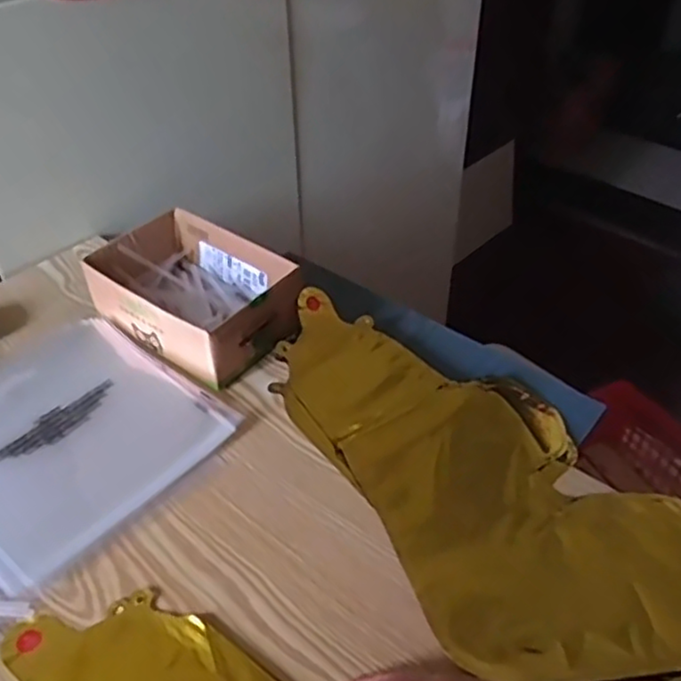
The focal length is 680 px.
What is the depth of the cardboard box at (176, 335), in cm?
65.8
